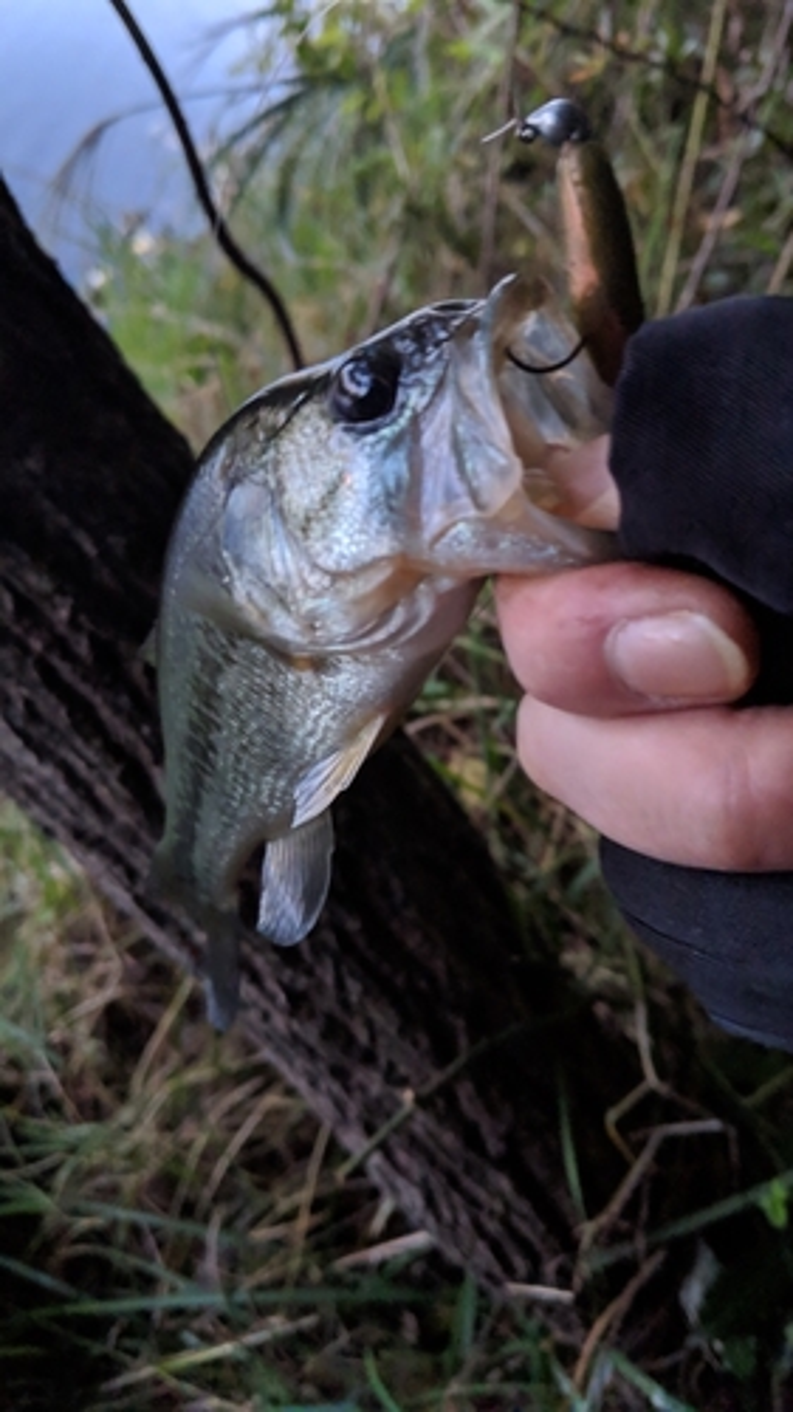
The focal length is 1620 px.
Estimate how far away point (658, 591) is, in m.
0.181
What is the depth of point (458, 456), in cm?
19.3
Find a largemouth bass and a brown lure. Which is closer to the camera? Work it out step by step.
Largemouth bass: pixel (348, 583), depth: about 21.0 cm
Brown lure: pixel (591, 232), depth: about 18.7 cm
Comparison: 18.7 < 21.0
Closer: brown lure
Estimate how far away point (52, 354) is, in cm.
26.6
